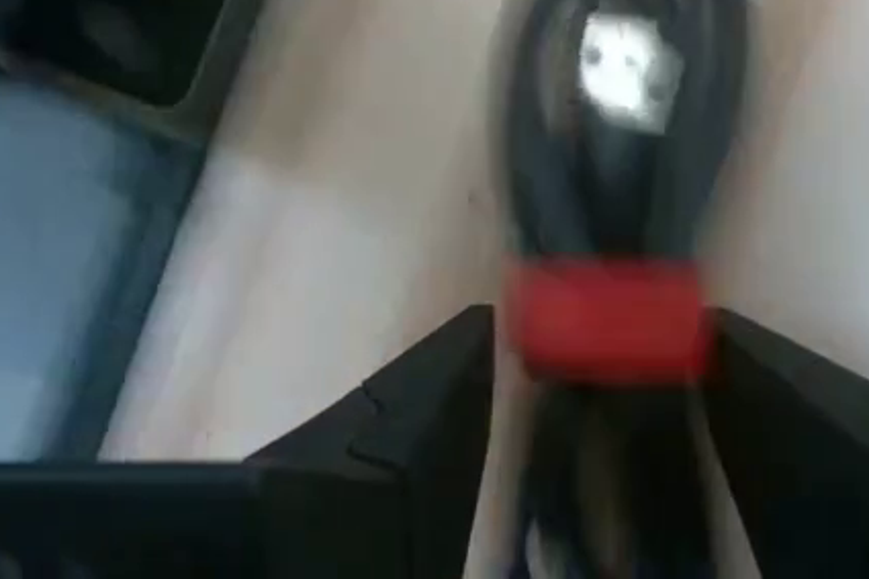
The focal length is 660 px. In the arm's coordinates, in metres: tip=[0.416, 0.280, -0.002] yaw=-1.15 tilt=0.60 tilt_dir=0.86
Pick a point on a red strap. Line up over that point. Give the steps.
Red strap: pixel (608, 318)
Where the gripper would land: (599, 328)
Gap right in the image ≈ 0.005 m
Gap up in the image ≈ 0.001 m
Image right, in the arm's axes = (cos(yaw), sin(yaw)) = (cos(-1.15), sin(-1.15)) = (0.408, -0.913)
Image up, in the arm's axes = (-sin(yaw), cos(yaw)) = (0.913, 0.408)
Move = gap right × image right + gap up × image up = 0.005 × (0.408, -0.913) + 0.001 × (0.913, 0.408) = (0.003, -0.004) m
Target = tip + move = (0.416, 0.280) + (0.003, -0.004) = (0.419, 0.276) m
Length of the move = √(0.003² + (-0.004)²) = 0.005 m
Lined up before the move (within 0.02 m)? 0.005 < 0.02, so yes
